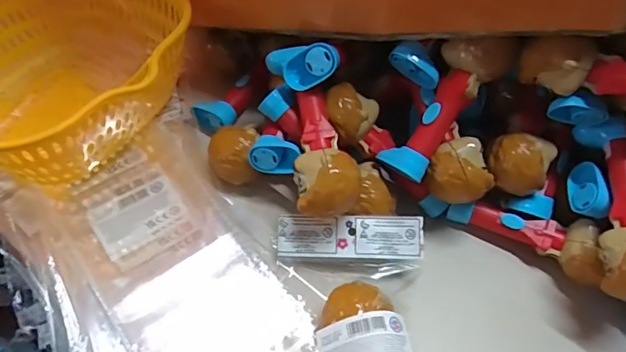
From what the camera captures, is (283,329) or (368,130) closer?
(283,329)

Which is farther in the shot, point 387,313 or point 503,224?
point 503,224

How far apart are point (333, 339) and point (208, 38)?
275 millimetres

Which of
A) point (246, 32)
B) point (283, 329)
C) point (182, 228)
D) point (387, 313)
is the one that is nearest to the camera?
point (387, 313)

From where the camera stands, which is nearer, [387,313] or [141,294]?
[387,313]

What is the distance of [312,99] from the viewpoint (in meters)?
0.34

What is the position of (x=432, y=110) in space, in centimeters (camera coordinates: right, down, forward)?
(8.1, -4.5, 33.5)

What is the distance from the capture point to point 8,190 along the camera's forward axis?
0.35 m

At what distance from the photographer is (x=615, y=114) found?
33.5 cm

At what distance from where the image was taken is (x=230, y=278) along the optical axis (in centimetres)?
33.3

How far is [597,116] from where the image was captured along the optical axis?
328 millimetres

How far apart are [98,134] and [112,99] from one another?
0.03 m

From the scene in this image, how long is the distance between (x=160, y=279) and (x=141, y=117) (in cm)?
12.0

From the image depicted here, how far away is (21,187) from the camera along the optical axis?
0.36 meters

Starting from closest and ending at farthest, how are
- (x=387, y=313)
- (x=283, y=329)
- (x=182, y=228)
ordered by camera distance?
(x=387, y=313)
(x=283, y=329)
(x=182, y=228)

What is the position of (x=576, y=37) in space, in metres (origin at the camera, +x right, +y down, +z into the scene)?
(0.159, -0.083, 0.298)

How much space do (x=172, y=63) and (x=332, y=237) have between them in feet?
0.56

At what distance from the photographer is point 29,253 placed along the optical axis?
33.0 centimetres

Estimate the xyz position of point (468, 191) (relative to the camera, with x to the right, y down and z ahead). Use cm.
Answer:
(10.7, 1.0, 34.2)

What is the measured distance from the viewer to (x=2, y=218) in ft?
1.14

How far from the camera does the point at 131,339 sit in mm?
300

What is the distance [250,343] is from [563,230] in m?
0.23

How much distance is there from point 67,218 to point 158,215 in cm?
6.2
